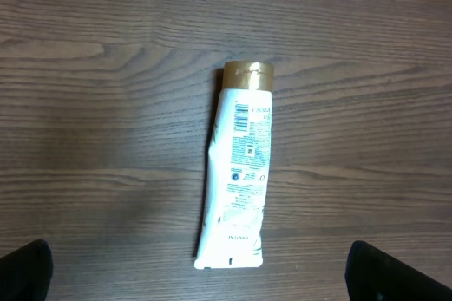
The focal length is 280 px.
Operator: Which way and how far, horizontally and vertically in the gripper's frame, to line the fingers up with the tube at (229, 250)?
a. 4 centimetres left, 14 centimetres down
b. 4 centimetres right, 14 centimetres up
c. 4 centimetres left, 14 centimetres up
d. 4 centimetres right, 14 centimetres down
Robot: d. 4 centimetres right, 14 centimetres down
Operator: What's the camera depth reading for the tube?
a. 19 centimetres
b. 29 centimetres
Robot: b. 29 centimetres
